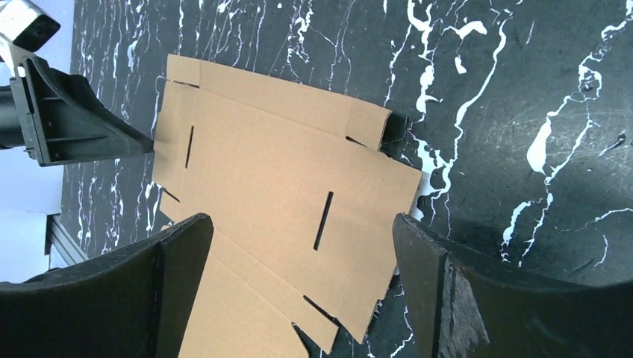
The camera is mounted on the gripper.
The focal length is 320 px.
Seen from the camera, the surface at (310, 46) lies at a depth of 10.1 inches.
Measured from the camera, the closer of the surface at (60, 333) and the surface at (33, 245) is the surface at (60, 333).
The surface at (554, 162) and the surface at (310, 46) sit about 7.3 inches from each other.
